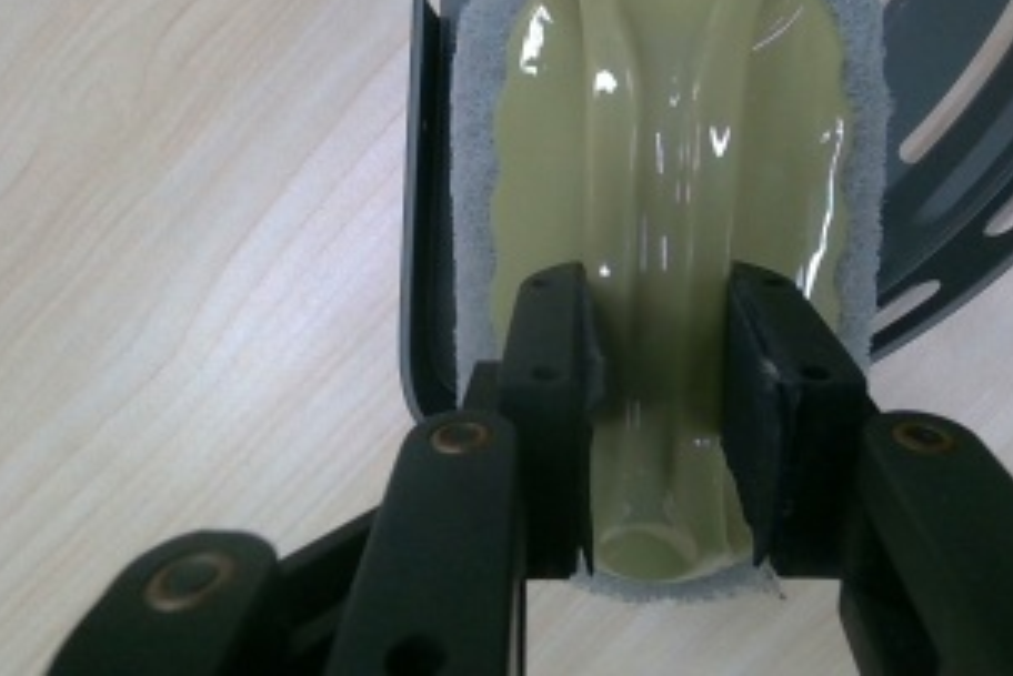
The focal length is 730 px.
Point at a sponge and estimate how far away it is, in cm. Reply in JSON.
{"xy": [561, 198], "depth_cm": 11.1}
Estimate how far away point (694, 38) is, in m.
0.095
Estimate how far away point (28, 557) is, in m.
0.236
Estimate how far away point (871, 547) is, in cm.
7.3
